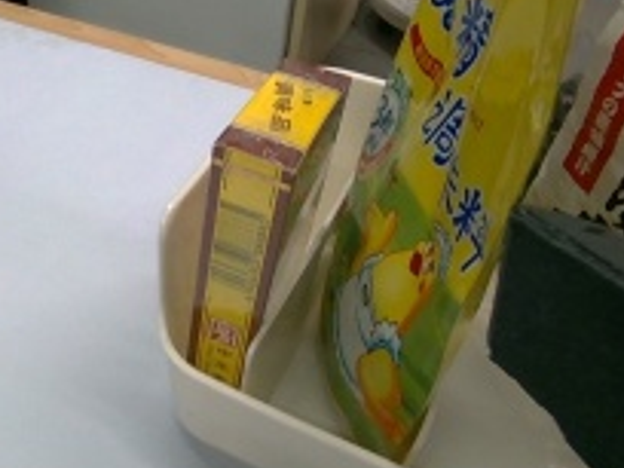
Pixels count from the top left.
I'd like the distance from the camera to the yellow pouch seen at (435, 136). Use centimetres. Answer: 19.3 cm
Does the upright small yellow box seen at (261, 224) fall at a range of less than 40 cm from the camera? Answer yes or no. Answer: yes
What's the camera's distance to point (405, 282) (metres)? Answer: 0.203 m
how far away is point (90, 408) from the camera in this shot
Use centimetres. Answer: 24.8 cm
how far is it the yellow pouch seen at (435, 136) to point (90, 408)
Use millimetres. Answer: 161 mm
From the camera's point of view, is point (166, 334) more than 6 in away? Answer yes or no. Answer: yes
